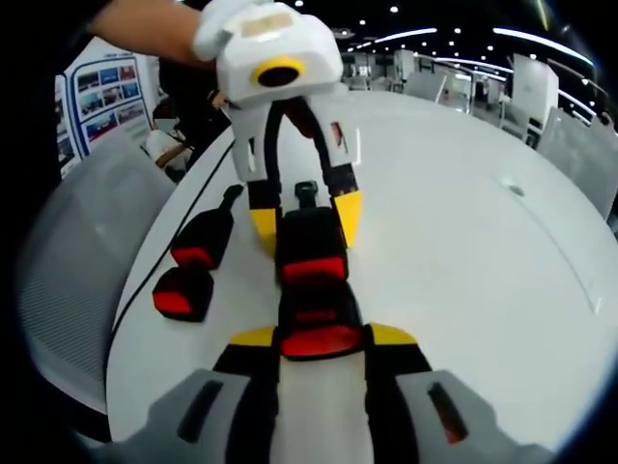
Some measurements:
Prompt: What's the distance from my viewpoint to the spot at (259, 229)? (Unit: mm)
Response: approximately 158 mm

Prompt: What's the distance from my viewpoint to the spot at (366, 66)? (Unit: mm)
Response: approximately 4149 mm

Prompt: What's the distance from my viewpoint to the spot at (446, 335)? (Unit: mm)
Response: approximately 109 mm

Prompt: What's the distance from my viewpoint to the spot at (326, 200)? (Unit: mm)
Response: approximately 232 mm

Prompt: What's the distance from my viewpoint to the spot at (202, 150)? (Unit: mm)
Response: approximately 913 mm

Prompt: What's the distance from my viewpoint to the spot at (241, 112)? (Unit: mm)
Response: approximately 118 mm

